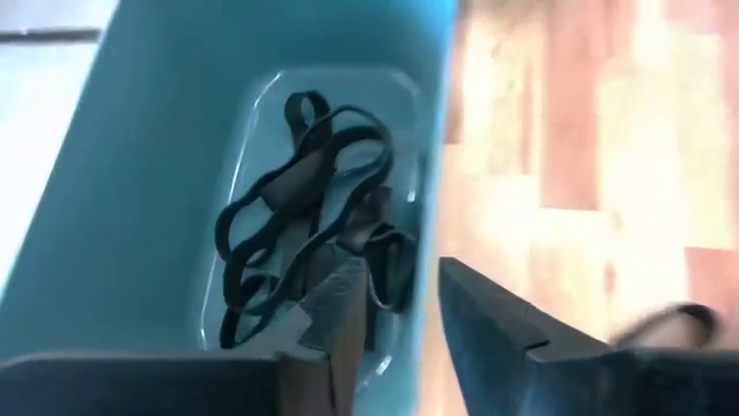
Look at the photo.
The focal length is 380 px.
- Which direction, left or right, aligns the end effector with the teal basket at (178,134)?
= left
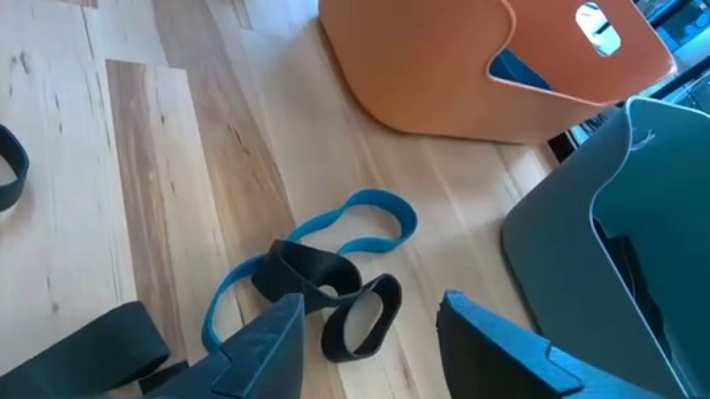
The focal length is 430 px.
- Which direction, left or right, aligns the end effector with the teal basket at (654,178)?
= right
